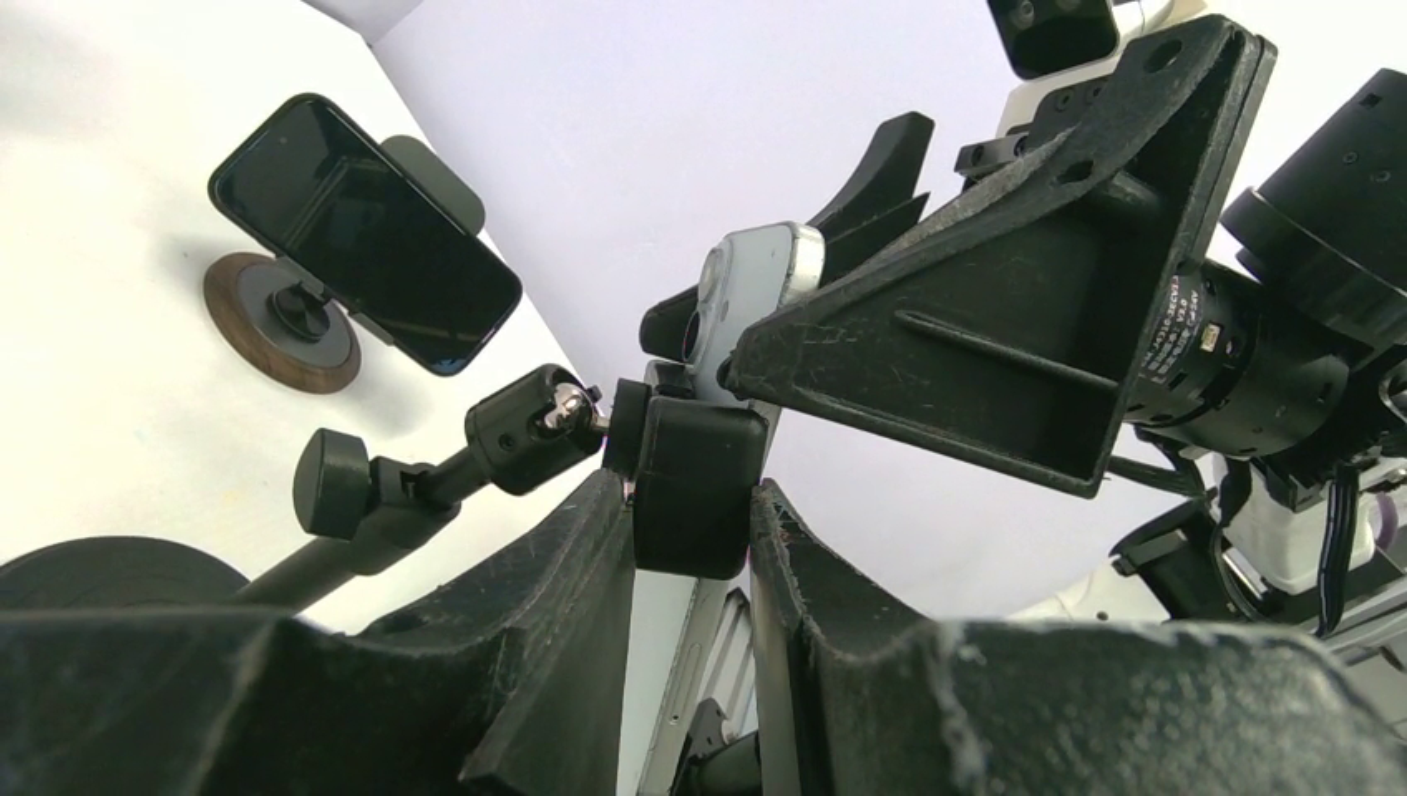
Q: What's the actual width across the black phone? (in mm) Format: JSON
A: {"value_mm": 71}
